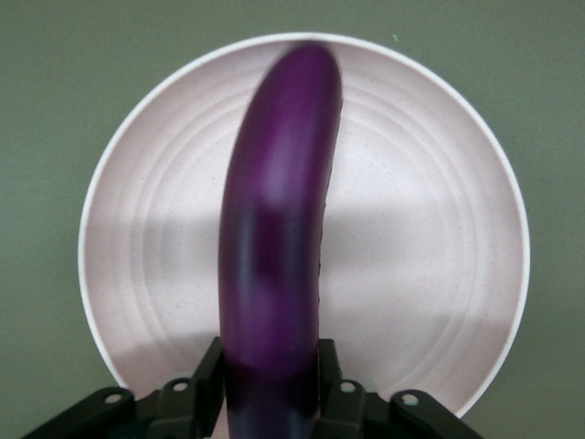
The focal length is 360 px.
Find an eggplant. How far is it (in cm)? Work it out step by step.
Position in the image: (279, 171)
Opposite edges: (220, 236), (320, 244)
Size in the image = √((320 - 220)² + (244 - 236)²) = 100 px
True size ≈ 3.8 cm
Distance from the camera = focal length × true size / size in the image = 360 × 3.8 / 100 = 13.7 cm
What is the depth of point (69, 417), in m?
0.099
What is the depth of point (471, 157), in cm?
15.4
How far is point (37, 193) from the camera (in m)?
0.176
